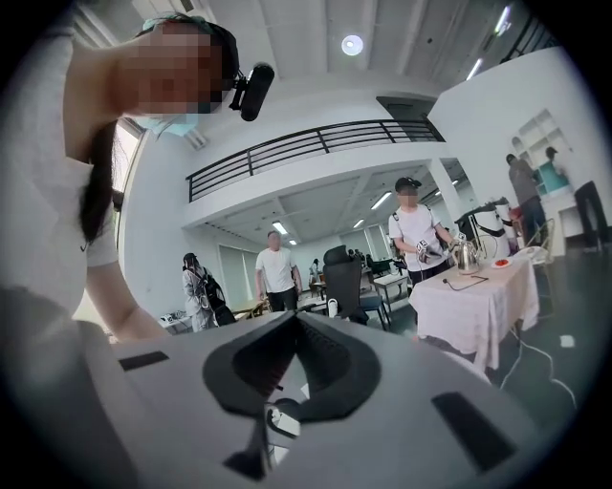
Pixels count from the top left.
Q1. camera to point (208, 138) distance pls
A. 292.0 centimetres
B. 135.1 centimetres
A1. A

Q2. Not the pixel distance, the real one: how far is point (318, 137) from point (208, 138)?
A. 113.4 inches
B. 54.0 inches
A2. A

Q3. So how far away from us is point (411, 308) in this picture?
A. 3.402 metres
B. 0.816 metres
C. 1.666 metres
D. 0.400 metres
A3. C

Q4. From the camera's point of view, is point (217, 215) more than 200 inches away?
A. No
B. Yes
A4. A

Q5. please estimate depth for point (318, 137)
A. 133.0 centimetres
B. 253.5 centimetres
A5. B

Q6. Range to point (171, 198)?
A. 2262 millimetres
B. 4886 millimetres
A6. A

